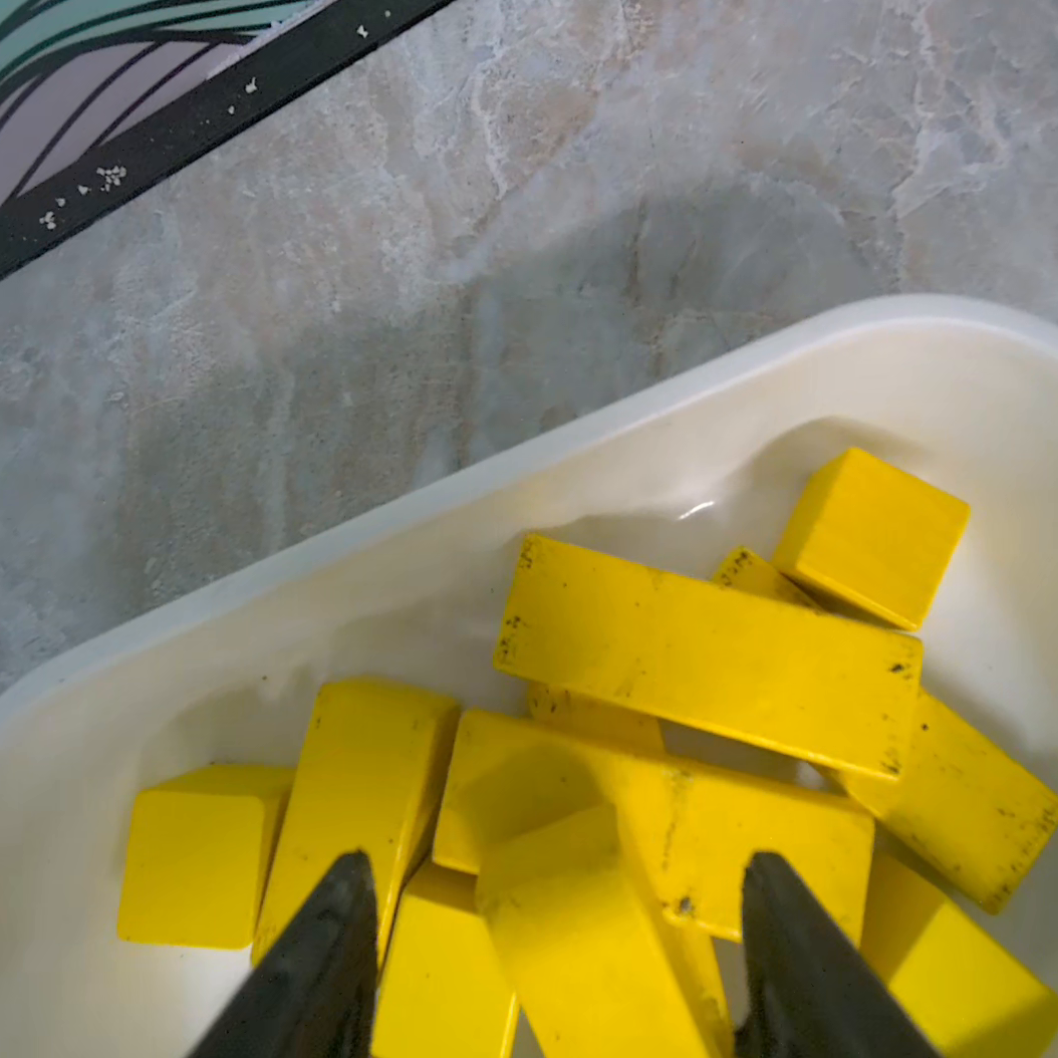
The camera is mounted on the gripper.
Is the small yellow block @ [204, 822] narrower than a width of 2 centimeters?
no
which way should the small yellow block @ [204, 822] move sideways to be horizontally centered in the image? one word please.
right
